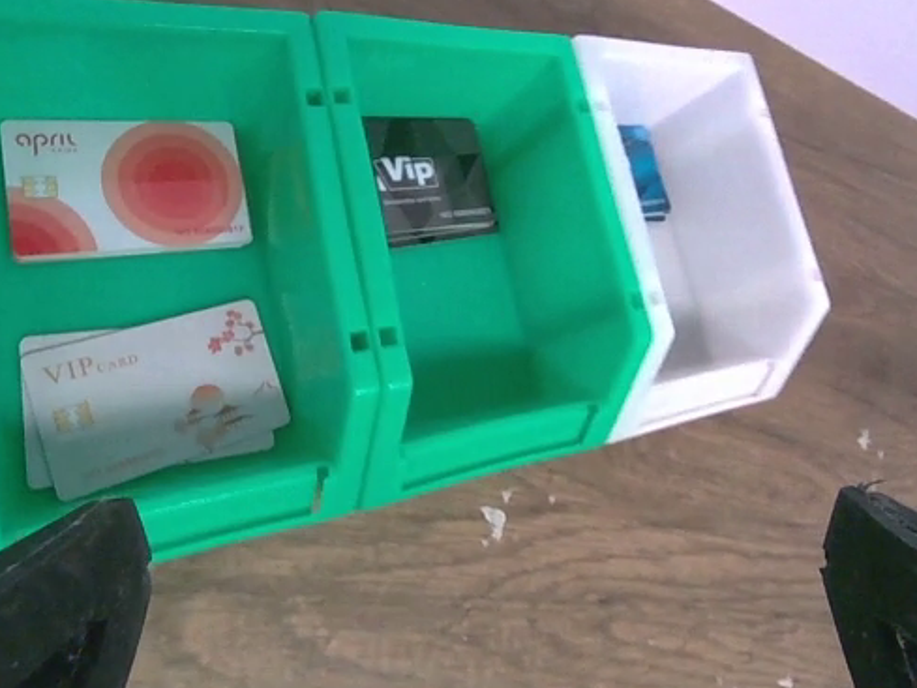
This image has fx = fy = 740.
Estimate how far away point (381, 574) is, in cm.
30.3
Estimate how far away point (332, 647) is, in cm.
28.6
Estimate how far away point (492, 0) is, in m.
0.422
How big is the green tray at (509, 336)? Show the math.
Physical size ~ 18.1 cm
Opposite edges: (468, 29), (511, 466)
Apparent size = sqrt((511 - 468)**2 + (466 - 29)**2) = 439 px
